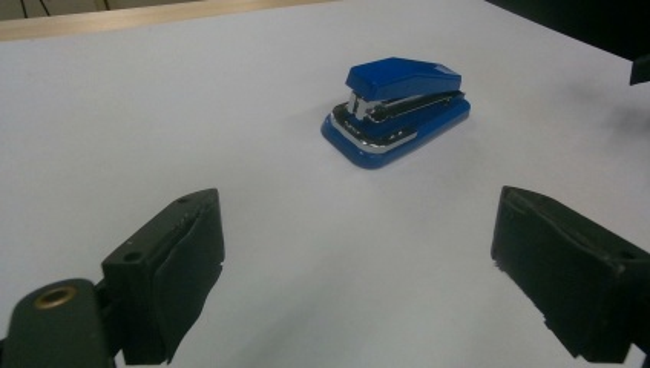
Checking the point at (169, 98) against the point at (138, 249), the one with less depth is the point at (138, 249).
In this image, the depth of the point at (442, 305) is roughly 167mm.
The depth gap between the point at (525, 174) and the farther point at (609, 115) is 82mm.
